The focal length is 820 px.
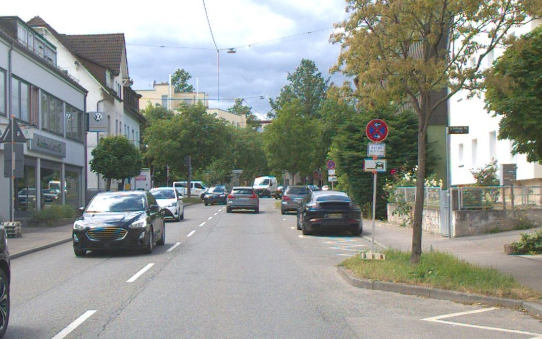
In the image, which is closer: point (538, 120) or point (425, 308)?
point (425, 308)

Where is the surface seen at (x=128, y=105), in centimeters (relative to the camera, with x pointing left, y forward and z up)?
(1178, 6707, 505)

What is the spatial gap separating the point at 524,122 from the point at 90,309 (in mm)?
7970

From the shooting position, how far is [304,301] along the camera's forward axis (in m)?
10.6

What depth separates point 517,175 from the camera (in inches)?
1004

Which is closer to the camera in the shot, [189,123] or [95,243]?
[95,243]

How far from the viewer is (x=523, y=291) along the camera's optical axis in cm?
1093

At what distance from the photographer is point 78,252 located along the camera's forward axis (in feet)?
61.0

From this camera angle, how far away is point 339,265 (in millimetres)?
15268

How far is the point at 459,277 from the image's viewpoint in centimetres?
1196

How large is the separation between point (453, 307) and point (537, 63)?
5.05 metres

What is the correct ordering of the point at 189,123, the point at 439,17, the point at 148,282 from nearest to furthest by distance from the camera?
the point at 148,282
the point at 439,17
the point at 189,123

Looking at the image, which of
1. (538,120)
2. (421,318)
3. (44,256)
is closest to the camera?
(421,318)

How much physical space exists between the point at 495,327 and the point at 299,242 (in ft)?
44.9

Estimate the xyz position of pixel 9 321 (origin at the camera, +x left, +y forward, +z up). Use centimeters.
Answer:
(272, 834, -150)

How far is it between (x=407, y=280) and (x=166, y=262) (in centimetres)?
546

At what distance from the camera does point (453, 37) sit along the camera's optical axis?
13.4 meters

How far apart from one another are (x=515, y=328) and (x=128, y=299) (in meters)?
4.83

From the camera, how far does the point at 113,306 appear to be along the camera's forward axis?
393 inches

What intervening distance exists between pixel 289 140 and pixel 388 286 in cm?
4452

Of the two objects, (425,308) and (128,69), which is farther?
(128,69)

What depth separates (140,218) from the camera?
18.6 m

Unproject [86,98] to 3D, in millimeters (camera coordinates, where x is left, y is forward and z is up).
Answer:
(13177, 57921, 4862)
